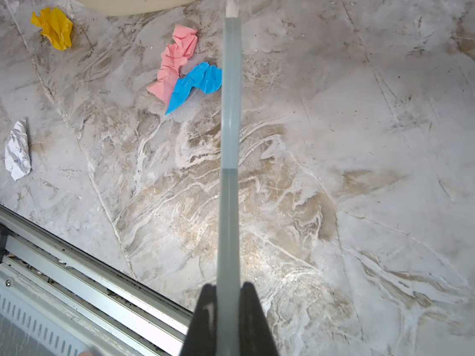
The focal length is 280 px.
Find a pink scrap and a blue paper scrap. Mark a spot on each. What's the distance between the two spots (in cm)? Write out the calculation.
Pink scrap: pixel (179, 52), depth ≈ 33.4 cm
Blue paper scrap: pixel (204, 78), depth ≈ 31.6 cm
Gap across the image ≈ 4.5 cm
Depth gap = 33.4 - 31.6 = 1.8 cm
Straight-line distance = √(gap across the image² + depth gap²) = √(4.5² + 1.8²) = 4.8 cm
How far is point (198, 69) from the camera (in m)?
0.319
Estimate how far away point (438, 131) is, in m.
0.254
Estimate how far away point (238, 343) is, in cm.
6.8
